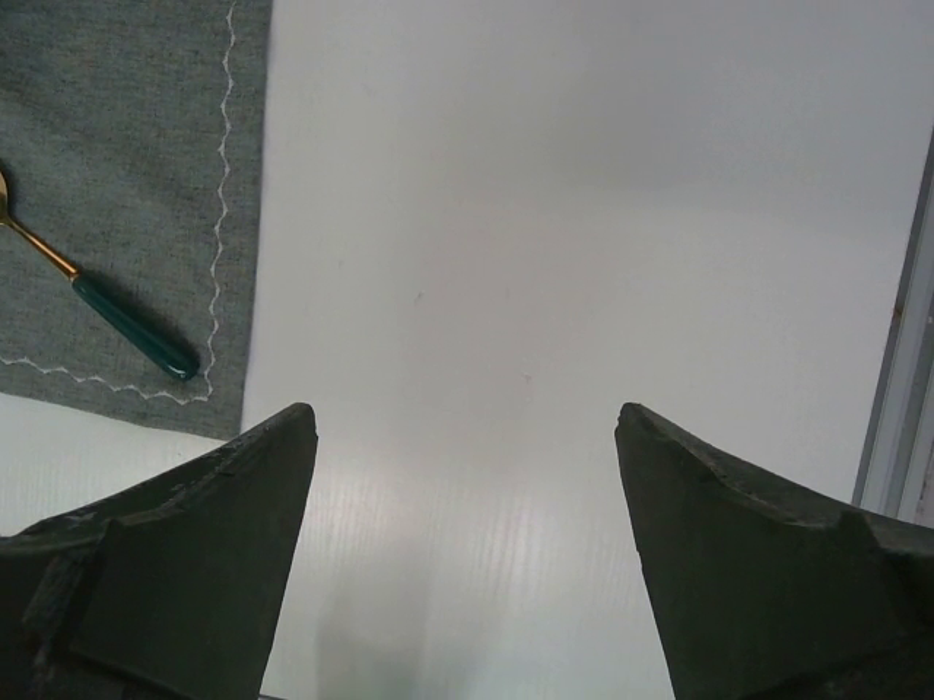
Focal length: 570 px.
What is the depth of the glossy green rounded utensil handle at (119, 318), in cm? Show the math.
Actual span: about 8.6 cm
Endpoints: (72, 283), (194, 374)
Apparent span = sqrt((194 - 72)^2 + (374 - 283)^2) = 152 px
Distance from the camera = focal length * actual span / apparent span = 570 * 8.6 / 152 = 32.2 cm
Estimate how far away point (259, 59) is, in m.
0.300
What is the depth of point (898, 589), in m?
0.053
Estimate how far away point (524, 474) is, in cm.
31.2
